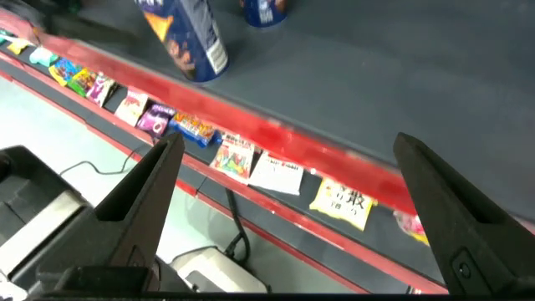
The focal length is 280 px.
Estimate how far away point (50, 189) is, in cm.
47.2
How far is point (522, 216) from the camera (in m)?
0.214
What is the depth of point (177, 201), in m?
1.281
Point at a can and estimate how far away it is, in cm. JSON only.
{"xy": [180, 20], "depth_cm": 26.3}
